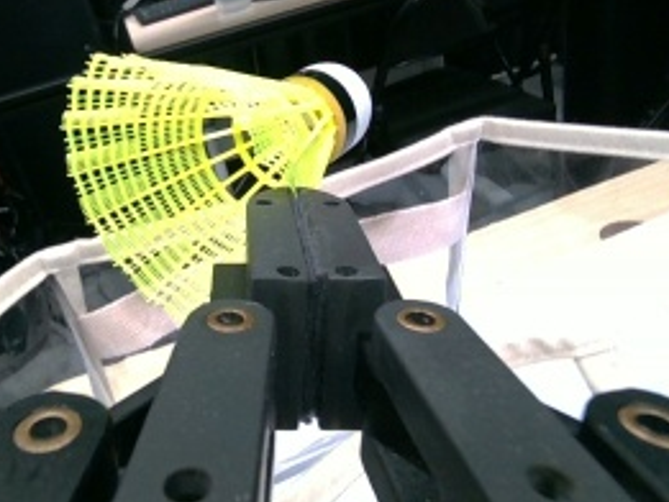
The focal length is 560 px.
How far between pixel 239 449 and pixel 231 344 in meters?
0.018

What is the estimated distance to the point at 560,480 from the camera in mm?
54

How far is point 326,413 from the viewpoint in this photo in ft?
0.297

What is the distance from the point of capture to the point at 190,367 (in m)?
0.065

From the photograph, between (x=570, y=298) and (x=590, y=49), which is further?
(x=590, y=49)

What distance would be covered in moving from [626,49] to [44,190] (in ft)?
5.381

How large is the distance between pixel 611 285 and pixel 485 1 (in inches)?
38.07

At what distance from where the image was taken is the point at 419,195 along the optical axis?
264 mm

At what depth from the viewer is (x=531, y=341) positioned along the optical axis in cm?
17.5

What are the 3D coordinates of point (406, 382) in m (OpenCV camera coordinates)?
(0.008, 0.016, 0.068)

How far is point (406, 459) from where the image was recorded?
75 mm

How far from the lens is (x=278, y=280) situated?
85 millimetres

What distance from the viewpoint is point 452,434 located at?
0.057m

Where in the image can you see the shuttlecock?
[206, 172]

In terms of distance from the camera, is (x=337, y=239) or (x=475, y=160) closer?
(x=337, y=239)

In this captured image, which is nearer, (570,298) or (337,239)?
(337,239)

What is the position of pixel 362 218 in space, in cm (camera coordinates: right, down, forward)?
(1.2, -1.5, 26.6)

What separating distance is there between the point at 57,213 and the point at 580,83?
1552mm
